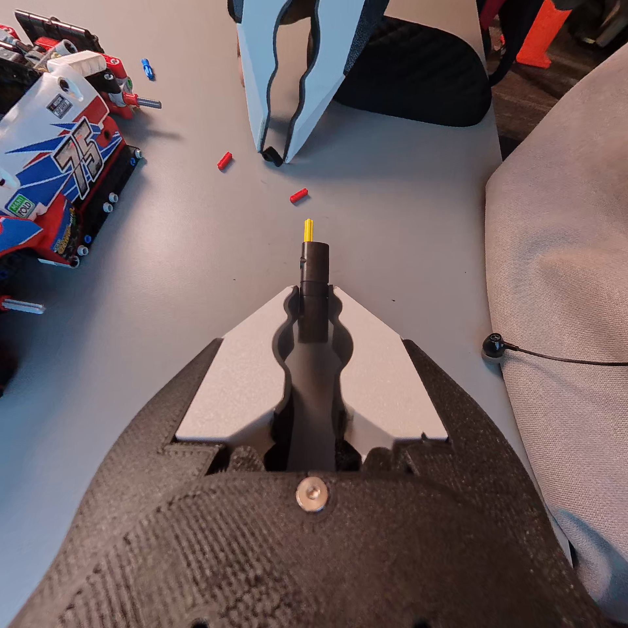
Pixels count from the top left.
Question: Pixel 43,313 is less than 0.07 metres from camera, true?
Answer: No

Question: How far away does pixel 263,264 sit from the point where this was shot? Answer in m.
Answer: Depth: 0.173 metres.

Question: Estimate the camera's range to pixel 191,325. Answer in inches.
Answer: Looks like 6.0 inches.

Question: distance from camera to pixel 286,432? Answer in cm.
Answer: Pixel 286,432 sits about 13.7 centimetres away.

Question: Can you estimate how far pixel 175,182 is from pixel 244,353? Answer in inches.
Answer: My estimate is 6.2 inches.

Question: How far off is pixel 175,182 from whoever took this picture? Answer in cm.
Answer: I'd say 18.3 centimetres.

